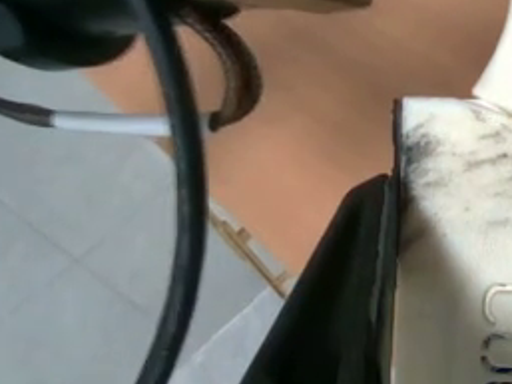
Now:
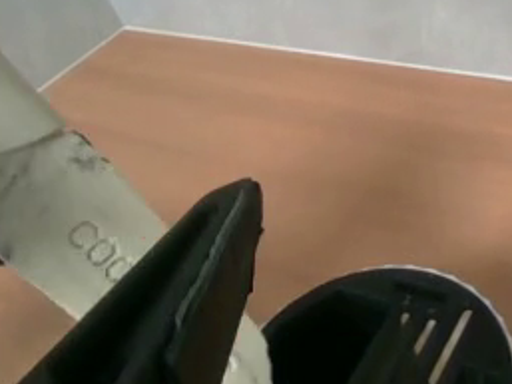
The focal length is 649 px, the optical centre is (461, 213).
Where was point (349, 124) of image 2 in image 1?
out of view
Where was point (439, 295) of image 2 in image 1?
out of view
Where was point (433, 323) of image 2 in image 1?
out of view
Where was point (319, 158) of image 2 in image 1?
out of view
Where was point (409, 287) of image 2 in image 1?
out of view
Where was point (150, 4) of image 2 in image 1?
out of view
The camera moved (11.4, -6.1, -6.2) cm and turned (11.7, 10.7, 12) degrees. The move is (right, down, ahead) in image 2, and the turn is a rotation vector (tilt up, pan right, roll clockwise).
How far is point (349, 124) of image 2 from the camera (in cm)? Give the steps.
Match in image 1: out of view, so can't triangulate
Estimated depth ≈ 84.6 cm
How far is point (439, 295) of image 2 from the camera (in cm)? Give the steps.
Match in image 1: out of view, so can't triangulate
Estimated depth ≈ 34.5 cm
